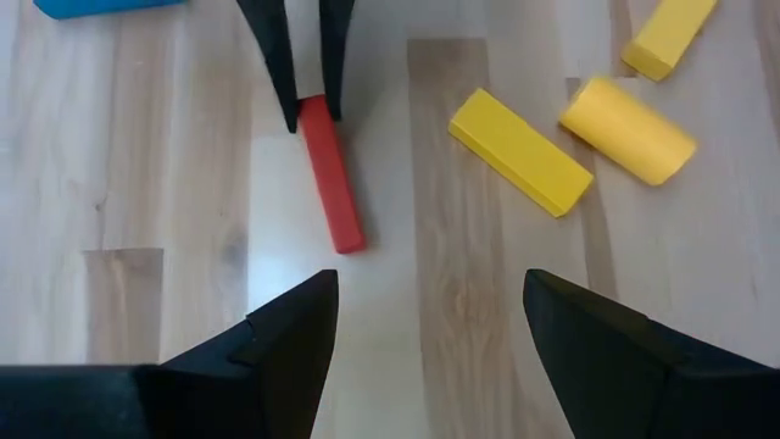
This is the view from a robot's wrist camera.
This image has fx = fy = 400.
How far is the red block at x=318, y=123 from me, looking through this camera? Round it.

About 19 centimetres.

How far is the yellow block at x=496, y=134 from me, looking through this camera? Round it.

About 20 centimetres.

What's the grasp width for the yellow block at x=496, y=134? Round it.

Probably around 3 centimetres.

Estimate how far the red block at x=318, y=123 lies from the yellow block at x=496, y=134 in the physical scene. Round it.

About 9 centimetres, straight-line.

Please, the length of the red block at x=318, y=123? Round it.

Probably 8 centimetres.

